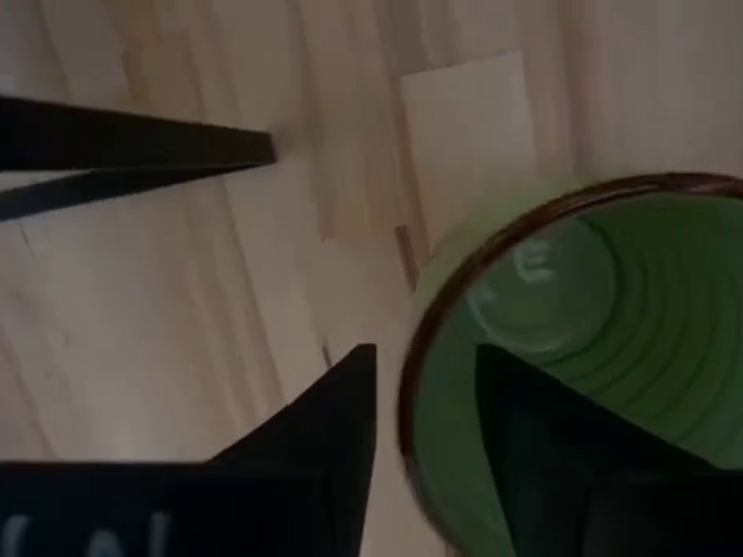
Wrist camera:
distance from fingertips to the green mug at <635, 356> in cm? 6.6 cm.
